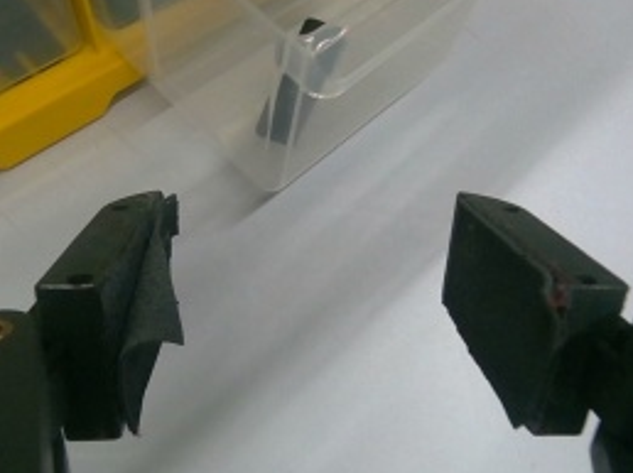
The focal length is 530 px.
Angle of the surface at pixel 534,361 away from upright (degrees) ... 4
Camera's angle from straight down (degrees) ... 29
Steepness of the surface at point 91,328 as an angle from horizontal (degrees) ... 43
